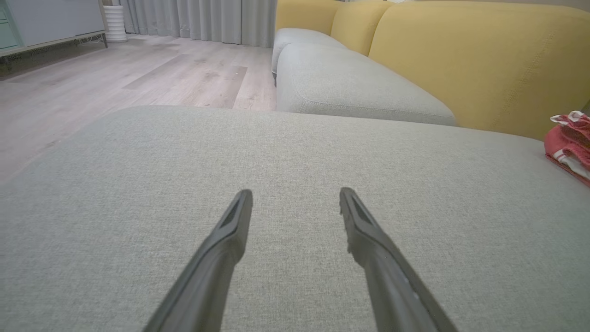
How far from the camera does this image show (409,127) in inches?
17.52

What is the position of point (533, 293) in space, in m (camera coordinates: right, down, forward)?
(0.218, 0.107, 0.190)

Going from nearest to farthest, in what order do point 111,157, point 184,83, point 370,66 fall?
point 111,157 → point 370,66 → point 184,83

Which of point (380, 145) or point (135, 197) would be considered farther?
point (380, 145)

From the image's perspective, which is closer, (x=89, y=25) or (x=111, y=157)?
(x=111, y=157)

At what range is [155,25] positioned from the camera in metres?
3.166

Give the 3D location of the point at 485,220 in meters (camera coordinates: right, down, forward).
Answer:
(0.216, 0.050, 0.247)

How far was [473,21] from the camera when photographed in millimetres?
743

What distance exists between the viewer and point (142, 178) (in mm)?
244

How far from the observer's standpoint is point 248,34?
3.345 m

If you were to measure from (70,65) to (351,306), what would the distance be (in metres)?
2.613

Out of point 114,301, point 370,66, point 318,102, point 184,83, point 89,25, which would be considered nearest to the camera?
point 114,301

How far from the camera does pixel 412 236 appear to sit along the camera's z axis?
0.219 metres

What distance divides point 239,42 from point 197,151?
12.307 ft

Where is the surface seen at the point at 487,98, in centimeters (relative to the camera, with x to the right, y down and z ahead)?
(59.9, -23.9, 67.2)

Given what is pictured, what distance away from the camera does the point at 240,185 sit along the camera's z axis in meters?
0.248

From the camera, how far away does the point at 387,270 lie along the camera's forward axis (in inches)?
2.56

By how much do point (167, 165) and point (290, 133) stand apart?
0.592ft

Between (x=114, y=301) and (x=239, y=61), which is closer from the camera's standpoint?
(x=114, y=301)

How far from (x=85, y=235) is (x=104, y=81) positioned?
1.880 m

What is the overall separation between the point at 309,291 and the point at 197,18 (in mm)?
4052

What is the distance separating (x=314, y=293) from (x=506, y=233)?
0.228 metres

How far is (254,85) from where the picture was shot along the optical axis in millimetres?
1793
